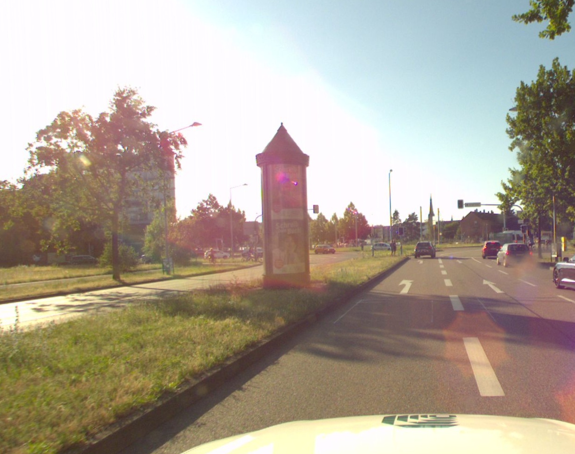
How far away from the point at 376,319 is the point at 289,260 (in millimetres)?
5984

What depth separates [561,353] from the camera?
540 cm

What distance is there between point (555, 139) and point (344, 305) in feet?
51.1

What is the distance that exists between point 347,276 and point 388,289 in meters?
2.91

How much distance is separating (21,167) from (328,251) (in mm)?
50584

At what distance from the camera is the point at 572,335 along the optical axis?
21.2 feet

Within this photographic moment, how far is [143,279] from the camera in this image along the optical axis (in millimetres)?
30680

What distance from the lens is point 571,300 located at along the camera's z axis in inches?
405

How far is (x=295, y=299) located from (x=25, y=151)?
20400 mm

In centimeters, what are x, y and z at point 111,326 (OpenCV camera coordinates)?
(-274, 164, 859)

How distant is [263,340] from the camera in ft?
23.4

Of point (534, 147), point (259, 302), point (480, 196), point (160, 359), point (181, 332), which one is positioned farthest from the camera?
point (480, 196)

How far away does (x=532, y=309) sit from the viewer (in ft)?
30.4

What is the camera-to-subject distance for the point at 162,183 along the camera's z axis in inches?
1240

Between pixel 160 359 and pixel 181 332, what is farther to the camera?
pixel 181 332

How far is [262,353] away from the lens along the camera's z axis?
21.7ft

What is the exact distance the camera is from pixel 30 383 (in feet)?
17.4

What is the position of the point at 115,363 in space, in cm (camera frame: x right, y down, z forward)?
(-186, 156, 596)

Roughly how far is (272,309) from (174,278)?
23492 mm

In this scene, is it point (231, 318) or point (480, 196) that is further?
point (480, 196)

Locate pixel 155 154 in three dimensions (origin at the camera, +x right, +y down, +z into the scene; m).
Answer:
(-6.71, -3.92, 28.15)

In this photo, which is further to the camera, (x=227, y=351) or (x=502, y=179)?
(x=502, y=179)

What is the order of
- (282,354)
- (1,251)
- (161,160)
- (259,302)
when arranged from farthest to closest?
(1,251) → (161,160) → (259,302) → (282,354)
